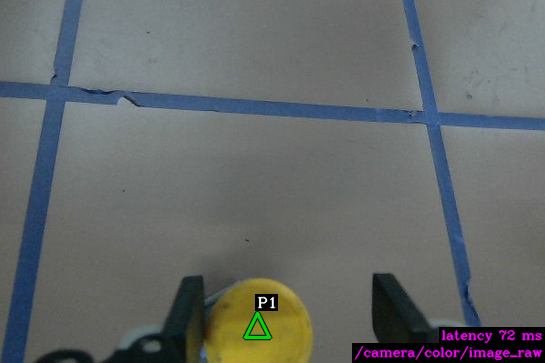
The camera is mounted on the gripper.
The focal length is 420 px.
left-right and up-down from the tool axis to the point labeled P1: Left 0.011m, down 0.009m
